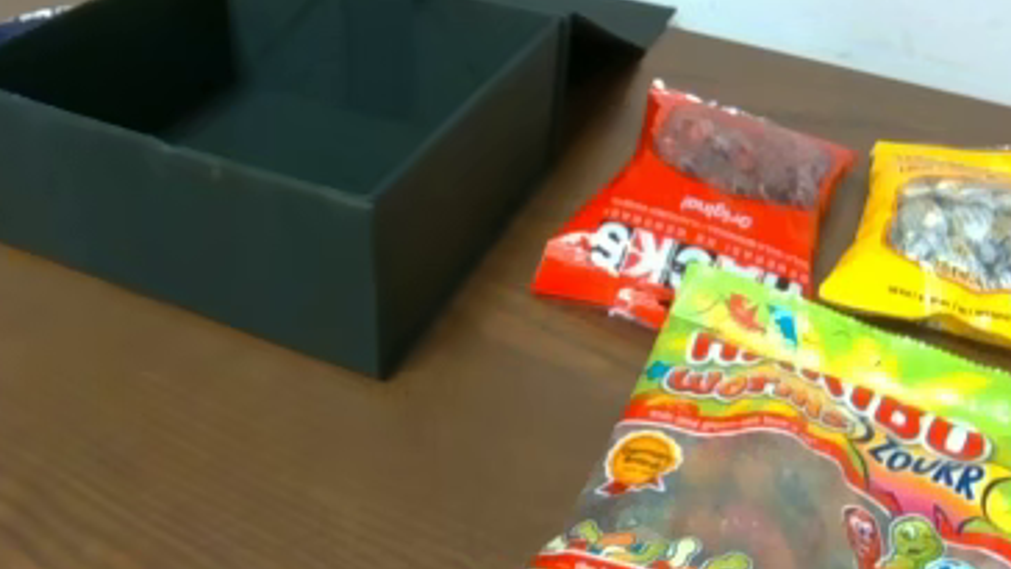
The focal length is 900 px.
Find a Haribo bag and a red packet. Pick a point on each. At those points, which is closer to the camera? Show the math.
Haribo bag: pixel (804, 520), depth ≈ 27.5 cm
Red packet: pixel (698, 223), depth ≈ 38.0 cm
Comparison: 27.5 < 38.0
Closer: Haribo bag
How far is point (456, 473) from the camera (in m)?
0.308
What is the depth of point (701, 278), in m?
0.361
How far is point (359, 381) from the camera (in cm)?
33.8
